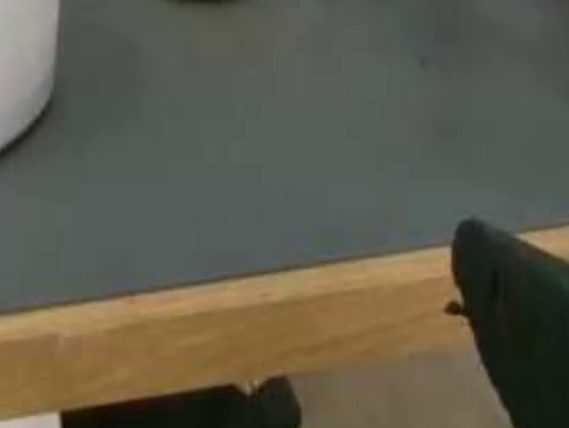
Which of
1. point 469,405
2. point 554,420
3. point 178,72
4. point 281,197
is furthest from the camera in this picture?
point 469,405

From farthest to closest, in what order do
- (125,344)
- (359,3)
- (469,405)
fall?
(469,405)
(359,3)
(125,344)

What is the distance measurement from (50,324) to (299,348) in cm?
7.3

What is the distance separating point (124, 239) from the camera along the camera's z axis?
0.205 meters

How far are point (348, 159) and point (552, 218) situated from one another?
0.068 metres

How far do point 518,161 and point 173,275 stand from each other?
142mm

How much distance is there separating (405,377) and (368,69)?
1.196 metres

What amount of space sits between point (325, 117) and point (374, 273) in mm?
95

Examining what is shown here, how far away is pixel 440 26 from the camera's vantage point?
0.400 metres

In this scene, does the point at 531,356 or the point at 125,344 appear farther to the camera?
the point at 125,344

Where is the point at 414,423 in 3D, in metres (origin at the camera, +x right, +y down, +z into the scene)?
(0.249, 0.310, 1.374)

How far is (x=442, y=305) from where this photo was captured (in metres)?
0.212

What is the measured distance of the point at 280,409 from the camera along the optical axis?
1299 mm

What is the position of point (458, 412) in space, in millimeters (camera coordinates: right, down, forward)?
(338, 299, 1411)

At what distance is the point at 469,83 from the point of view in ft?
1.072

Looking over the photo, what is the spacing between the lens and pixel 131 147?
256 mm

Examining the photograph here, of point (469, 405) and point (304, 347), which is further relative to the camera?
point (469, 405)

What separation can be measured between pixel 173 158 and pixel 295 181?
0.047 metres

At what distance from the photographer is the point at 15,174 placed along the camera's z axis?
0.230 m

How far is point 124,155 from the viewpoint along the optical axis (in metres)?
0.249

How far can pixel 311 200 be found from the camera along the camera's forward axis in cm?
23.3

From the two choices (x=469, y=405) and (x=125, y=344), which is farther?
(x=469, y=405)

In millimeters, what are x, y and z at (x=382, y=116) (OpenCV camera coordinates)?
(39, -31, 293)
